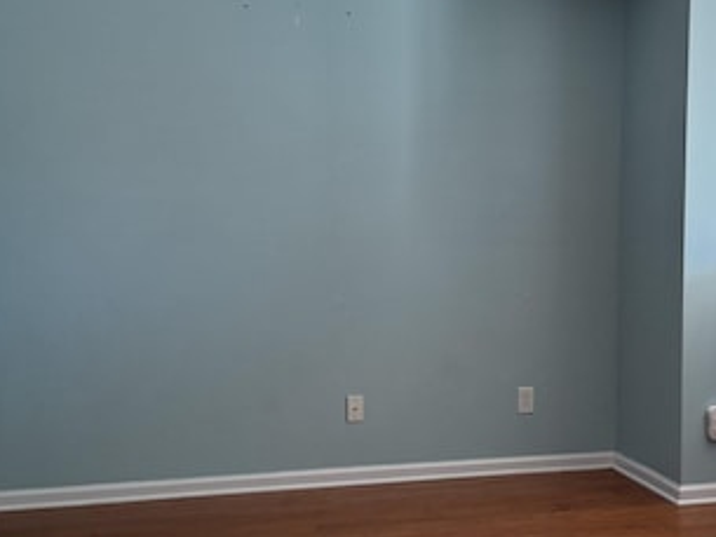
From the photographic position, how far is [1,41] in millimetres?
3795

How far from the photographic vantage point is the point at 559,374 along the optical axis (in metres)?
4.14

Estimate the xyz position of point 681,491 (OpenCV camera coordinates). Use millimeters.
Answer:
(1293, 892, 3603)

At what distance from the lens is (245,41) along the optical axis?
3.91 metres

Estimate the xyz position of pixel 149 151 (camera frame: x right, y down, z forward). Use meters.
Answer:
(-0.81, -0.46, 3.88)

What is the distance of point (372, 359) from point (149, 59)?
149 centimetres

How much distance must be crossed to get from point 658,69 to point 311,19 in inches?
56.7

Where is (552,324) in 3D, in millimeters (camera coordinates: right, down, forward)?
(873, 252, 4130)

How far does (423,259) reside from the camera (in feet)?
13.3

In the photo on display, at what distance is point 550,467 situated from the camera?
163 inches

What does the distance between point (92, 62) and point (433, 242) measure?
4.97 ft

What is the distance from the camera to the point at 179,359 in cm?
392

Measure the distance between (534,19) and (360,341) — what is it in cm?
158

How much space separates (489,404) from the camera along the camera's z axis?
4107 mm

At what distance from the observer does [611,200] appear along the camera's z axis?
414 cm

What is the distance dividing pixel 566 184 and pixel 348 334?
1168mm

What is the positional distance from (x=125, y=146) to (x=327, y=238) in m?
0.86

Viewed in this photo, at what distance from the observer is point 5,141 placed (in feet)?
12.5
